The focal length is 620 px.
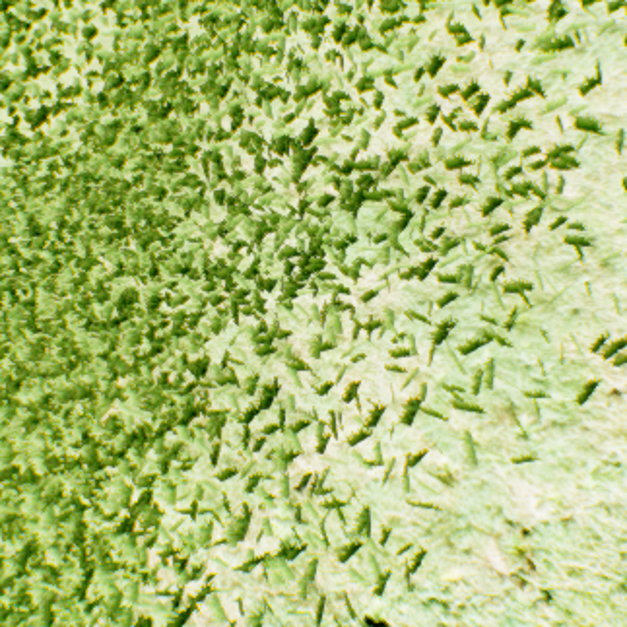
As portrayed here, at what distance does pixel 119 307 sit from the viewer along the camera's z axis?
3.37 meters

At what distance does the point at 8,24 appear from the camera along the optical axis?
5315 millimetres

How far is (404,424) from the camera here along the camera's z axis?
243cm

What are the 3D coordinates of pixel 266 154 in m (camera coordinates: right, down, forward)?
(-0.26, -0.87, 3.28)

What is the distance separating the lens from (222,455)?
111 inches

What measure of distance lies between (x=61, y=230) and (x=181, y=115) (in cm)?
106

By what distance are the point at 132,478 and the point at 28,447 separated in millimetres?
729

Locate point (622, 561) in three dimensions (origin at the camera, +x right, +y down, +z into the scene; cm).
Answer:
(93, 74, 204)

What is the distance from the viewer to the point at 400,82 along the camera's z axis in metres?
3.01

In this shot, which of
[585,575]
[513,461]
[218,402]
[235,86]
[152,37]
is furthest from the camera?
[152,37]

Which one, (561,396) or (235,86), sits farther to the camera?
(235,86)

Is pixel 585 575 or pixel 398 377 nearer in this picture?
pixel 585 575

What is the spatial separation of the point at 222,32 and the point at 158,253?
1.54m

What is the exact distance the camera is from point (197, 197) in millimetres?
3383

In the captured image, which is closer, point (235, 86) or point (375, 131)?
point (375, 131)

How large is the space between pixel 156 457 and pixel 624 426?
6.48ft

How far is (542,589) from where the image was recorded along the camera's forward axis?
2.11 m

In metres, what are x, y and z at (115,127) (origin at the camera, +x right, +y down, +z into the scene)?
(-1.32, -1.25, 3.94)

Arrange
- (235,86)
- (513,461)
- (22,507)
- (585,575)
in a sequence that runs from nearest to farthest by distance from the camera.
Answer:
(585,575) → (513,461) → (22,507) → (235,86)

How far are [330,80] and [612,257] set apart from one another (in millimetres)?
1707

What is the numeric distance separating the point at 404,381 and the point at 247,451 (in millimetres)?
749

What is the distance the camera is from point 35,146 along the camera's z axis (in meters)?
4.30

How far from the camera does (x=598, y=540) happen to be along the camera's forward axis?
208cm
